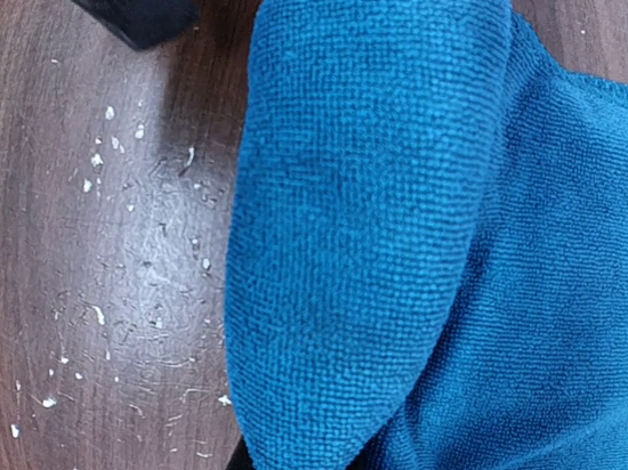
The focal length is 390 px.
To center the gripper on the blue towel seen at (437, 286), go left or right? right
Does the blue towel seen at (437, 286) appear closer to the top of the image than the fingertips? yes
